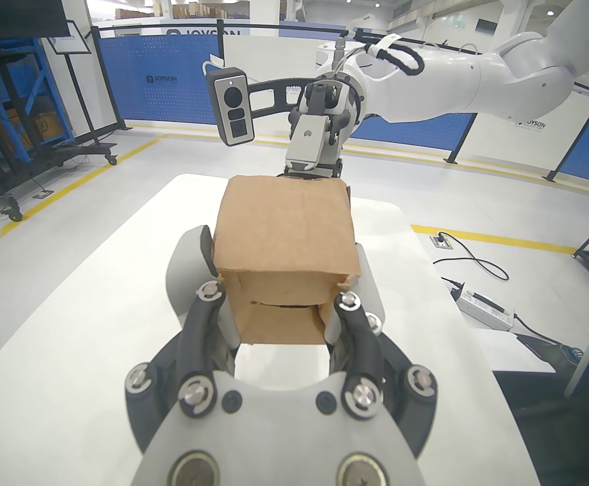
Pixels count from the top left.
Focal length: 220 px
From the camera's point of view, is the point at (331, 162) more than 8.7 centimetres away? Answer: Yes
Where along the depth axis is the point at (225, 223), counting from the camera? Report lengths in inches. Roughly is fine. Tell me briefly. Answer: Relative to the camera, the point at (225, 223) sits at a depth of 4 inches.
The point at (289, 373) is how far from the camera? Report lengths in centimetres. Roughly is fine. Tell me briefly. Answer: Measured from the camera, the point at (289, 373) is 24 centimetres away.
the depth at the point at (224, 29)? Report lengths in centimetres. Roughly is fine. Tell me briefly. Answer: The camera is separated from the point at (224, 29) by 219 centimetres.
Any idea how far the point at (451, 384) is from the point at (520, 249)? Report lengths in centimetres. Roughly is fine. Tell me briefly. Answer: Measured in 3D, the distance from the point at (451, 384) to the point at (520, 249) is 196 centimetres.
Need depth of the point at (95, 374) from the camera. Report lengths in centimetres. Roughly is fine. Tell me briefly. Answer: The point at (95, 374) is at a depth of 22 centimetres.
